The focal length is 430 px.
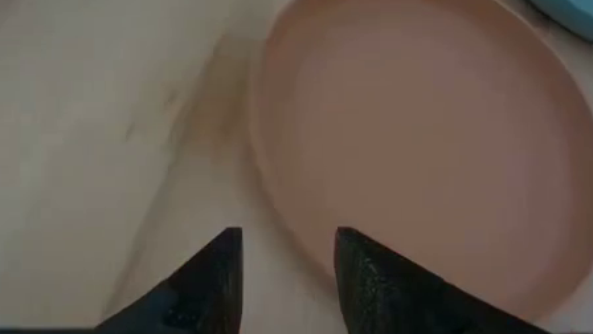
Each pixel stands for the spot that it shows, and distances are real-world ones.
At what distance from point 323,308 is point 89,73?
146mm

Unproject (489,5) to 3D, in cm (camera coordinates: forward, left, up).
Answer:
(26.5, -11.3, 9.5)

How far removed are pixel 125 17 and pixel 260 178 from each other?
0.332 feet

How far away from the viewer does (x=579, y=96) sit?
0.840 feet

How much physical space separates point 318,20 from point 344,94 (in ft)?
0.151

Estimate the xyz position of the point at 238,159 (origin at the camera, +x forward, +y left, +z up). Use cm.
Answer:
(19.4, 2.7, 0.3)

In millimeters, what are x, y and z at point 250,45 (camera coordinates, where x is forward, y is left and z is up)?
(218, 24, 62)

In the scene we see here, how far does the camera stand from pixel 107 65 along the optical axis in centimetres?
18.9

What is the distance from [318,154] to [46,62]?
130 mm

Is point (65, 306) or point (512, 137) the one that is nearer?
point (65, 306)

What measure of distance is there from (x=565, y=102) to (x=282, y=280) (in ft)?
0.639

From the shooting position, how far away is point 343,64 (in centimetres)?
23.3

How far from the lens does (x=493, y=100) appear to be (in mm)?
260

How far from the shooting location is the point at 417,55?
0.253m

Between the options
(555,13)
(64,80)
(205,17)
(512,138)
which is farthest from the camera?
(555,13)

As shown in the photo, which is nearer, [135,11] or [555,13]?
[135,11]

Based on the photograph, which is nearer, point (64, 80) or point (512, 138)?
point (64, 80)

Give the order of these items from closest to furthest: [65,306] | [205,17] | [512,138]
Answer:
[65,306] → [205,17] → [512,138]

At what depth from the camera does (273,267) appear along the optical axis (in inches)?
7.20

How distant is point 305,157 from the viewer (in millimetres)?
206

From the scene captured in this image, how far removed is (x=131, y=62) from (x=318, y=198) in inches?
4.21

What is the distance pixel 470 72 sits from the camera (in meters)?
0.262

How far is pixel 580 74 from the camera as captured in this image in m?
0.294
